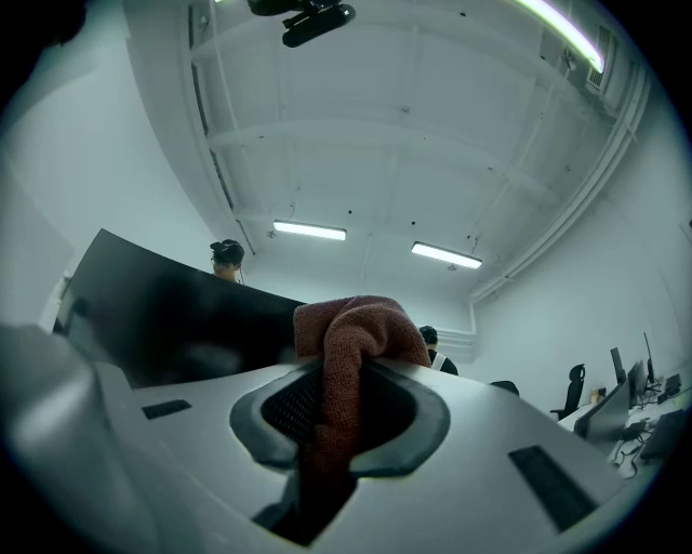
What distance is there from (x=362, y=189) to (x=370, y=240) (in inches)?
33.83

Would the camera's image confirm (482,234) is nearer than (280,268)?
Yes

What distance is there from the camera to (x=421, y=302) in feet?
9.991

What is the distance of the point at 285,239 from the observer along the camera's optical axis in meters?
3.381

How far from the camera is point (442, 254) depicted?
214.9 centimetres

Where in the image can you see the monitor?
[174,315]

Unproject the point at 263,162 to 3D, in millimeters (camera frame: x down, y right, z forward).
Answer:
(-1768, -1291, 2154)

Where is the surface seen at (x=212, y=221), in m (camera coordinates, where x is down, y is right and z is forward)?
(-0.941, -2.369, 2.392)

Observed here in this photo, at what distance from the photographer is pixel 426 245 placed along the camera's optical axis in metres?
2.136

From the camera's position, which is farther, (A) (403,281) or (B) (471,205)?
(A) (403,281)

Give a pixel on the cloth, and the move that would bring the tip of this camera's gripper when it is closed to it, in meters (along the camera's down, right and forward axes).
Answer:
(351, 337), offset (-0.016, 0.011, -0.016)

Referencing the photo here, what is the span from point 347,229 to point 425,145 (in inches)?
66.52

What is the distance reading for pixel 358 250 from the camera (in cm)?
313.8

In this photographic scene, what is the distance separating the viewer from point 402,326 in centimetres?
9.5

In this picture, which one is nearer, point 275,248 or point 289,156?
point 289,156

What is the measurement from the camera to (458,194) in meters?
1.929

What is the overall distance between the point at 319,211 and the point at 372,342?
2.908 m

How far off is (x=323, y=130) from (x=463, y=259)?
2.574 m

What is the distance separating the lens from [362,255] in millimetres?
3218
